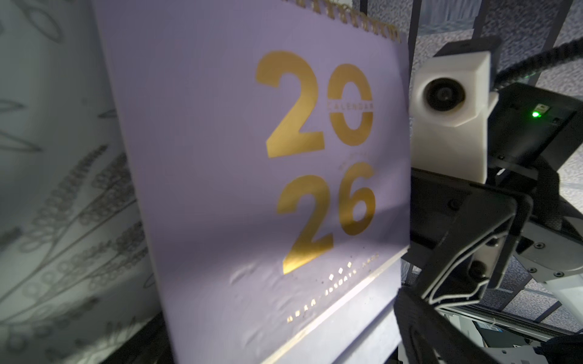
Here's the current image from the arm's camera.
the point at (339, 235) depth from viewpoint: 9.7 centimetres
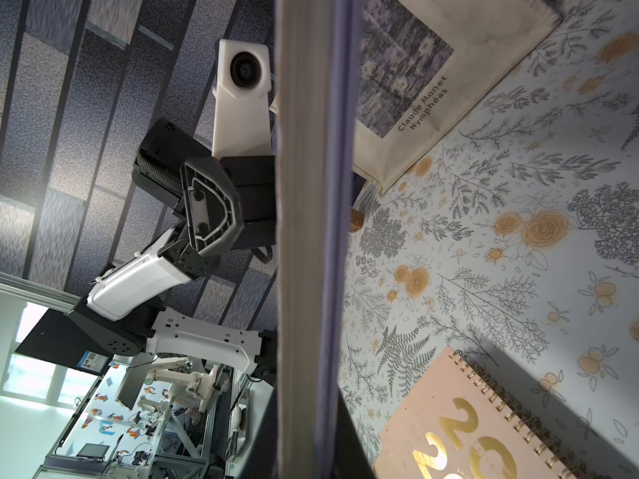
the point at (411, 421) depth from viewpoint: 28.9 centimetres
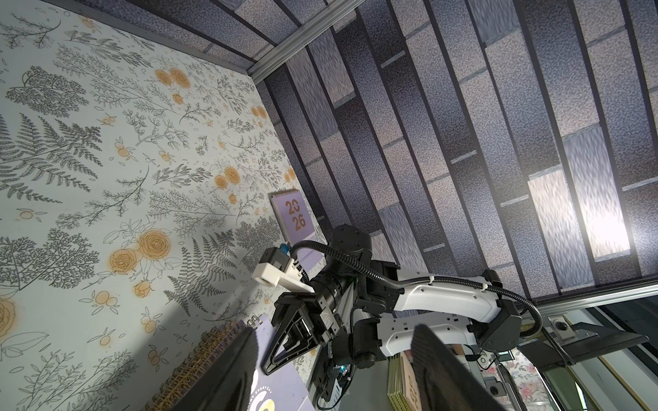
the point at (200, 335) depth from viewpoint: 33.5 centimetres
